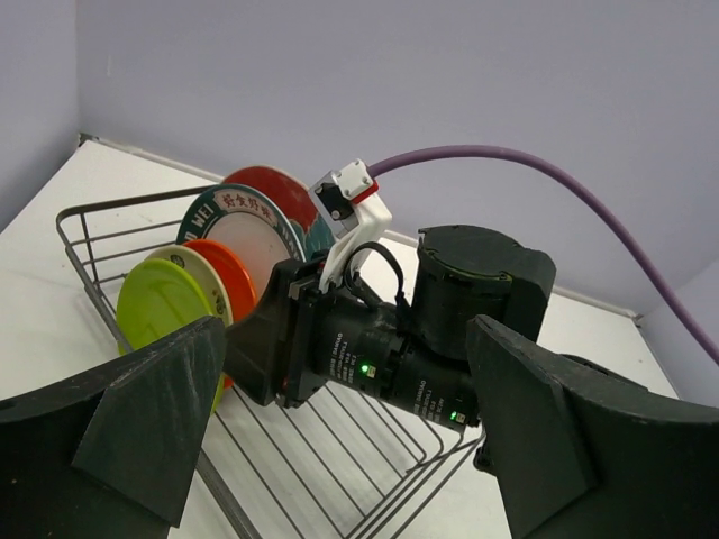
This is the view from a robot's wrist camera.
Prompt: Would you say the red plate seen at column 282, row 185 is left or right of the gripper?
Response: left

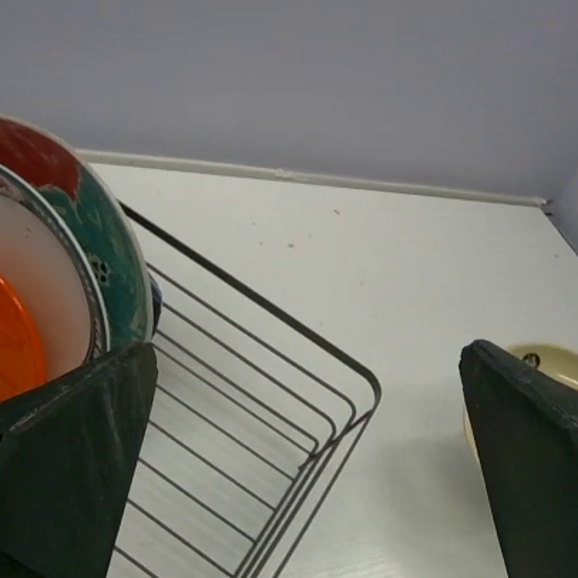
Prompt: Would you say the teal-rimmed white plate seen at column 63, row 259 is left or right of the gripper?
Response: left

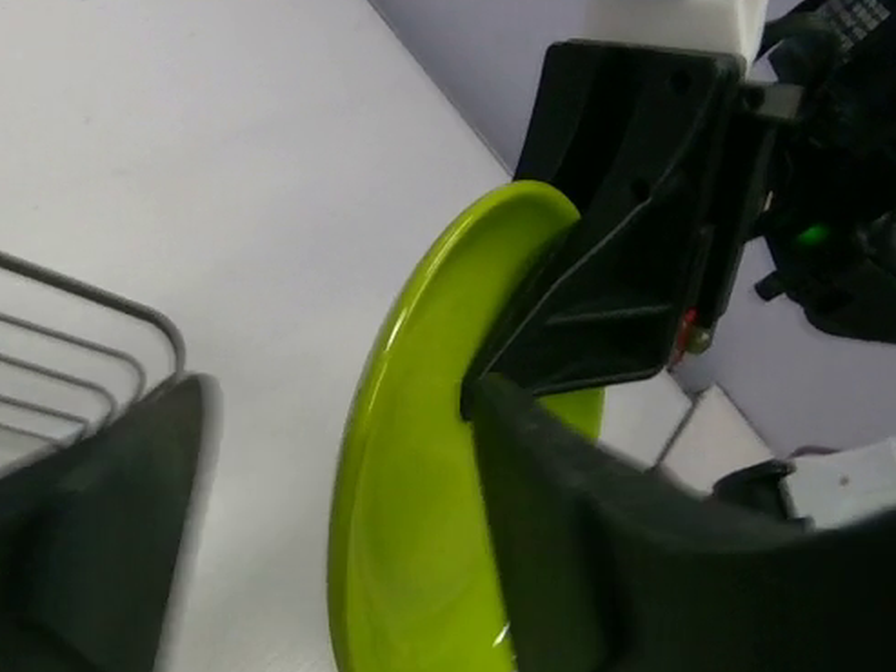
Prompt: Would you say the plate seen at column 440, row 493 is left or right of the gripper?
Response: right

